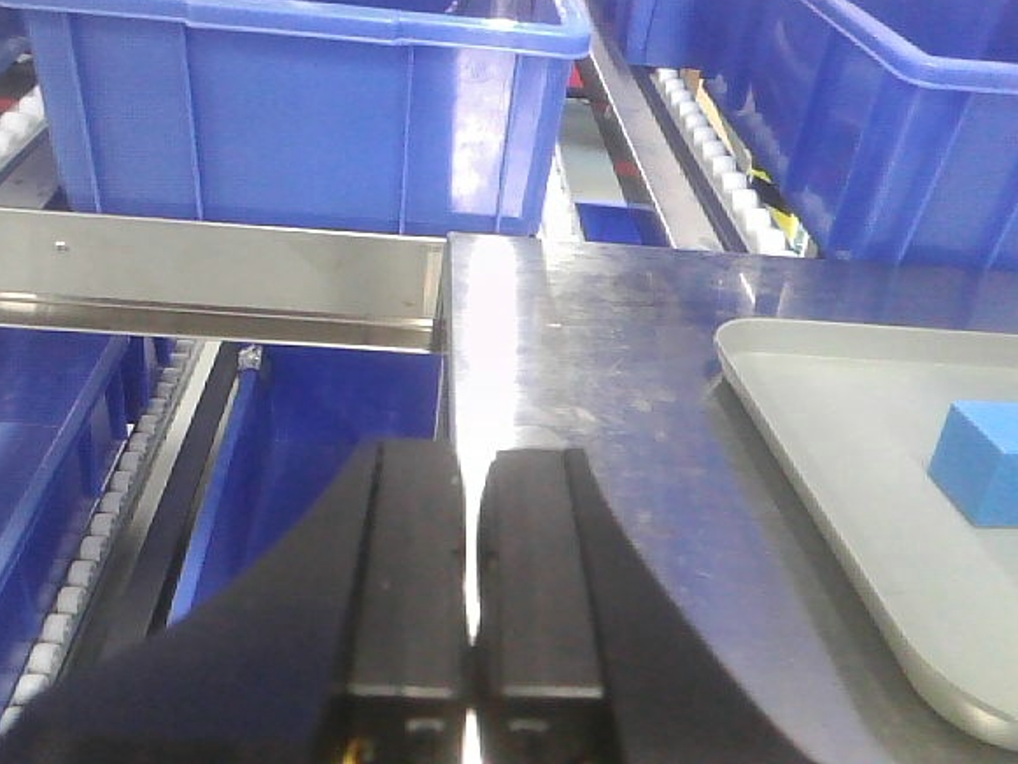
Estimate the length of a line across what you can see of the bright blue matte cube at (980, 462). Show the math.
Actual size: about 4.6 cm
Opposite edges: (980, 402), (980, 524)
Size in the image = 524 - 402 = 122 px
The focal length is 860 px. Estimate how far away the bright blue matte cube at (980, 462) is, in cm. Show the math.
Depth = focal length * actual size / size in the image = 860 * 4.6 / 122 = 32.4 cm
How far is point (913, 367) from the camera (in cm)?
44.6
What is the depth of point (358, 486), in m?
0.102
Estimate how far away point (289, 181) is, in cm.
56.9
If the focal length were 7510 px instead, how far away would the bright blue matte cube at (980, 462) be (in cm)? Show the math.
Depth = focal length * actual size / size in the image = 7510 * 4.6 / 122 = 283.2 cm
